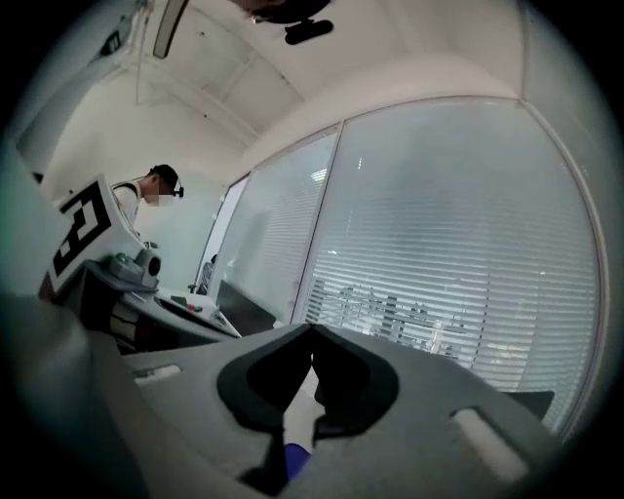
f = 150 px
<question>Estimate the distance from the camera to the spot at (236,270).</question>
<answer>103 cm</answer>
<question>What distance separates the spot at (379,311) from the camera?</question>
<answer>41 cm</answer>
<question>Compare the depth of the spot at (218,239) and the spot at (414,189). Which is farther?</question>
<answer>the spot at (218,239)</answer>
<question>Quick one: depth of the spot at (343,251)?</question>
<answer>56 cm</answer>
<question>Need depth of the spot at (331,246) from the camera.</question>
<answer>60 cm</answer>
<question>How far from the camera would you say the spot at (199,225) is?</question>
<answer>182 cm</answer>
